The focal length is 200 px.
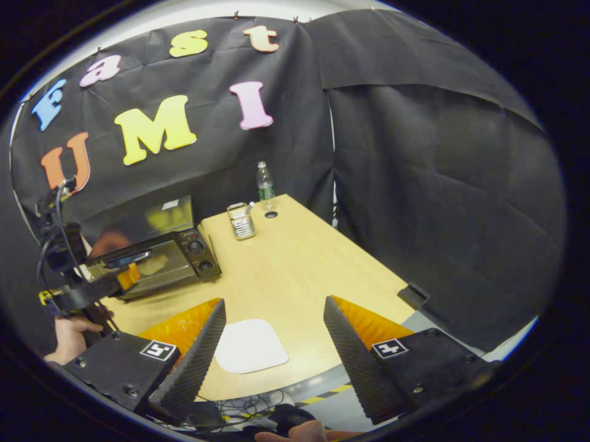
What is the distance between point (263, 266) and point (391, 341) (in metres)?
0.500

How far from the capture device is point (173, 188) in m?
0.780

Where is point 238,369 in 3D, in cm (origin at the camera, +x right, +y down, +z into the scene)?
(-10.1, 34.0, 27.0)

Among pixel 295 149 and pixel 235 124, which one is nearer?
pixel 235 124

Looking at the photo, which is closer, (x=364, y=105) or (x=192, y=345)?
(x=192, y=345)

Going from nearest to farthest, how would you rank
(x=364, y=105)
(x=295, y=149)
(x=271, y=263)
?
1. (x=271, y=263)
2. (x=364, y=105)
3. (x=295, y=149)

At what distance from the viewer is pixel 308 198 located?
119.1cm

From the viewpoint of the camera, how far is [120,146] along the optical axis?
54.9cm

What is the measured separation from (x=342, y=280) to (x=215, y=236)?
1.581 feet

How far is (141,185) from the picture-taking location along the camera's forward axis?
687 mm

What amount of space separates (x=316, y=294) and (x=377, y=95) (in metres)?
0.957

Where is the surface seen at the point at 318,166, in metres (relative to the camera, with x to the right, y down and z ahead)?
(0.148, -0.373, 1.135)

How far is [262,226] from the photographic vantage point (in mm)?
719

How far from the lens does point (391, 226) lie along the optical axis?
0.945 m

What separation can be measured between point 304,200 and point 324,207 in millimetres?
183

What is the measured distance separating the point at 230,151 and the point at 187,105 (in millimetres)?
349

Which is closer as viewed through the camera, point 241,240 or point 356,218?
point 241,240

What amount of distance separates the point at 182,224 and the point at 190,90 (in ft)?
2.529

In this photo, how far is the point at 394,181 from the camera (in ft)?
2.744

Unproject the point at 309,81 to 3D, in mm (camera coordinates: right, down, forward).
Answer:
(119, -920, 859)

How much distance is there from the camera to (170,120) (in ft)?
2.109

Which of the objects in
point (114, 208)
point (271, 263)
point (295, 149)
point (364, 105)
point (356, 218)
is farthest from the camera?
point (356, 218)

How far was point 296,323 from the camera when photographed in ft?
1.244
